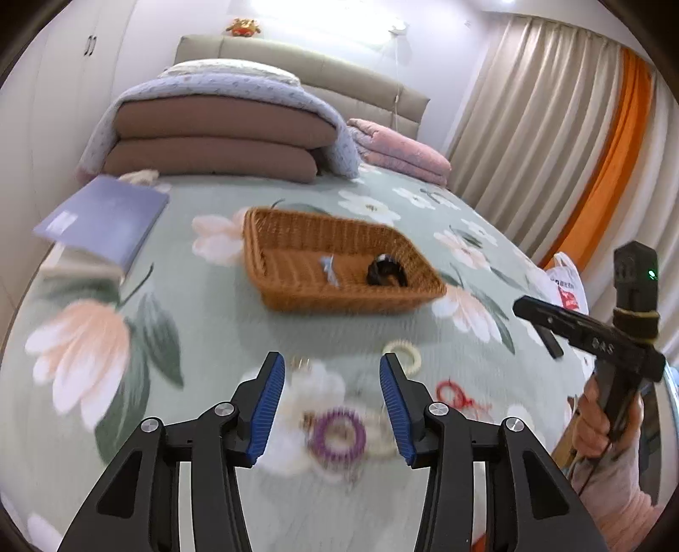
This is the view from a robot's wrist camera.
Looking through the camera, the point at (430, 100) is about 171.5 centimeters away.
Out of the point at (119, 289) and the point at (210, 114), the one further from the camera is the point at (210, 114).
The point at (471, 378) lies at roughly 32.8 centimeters from the camera.
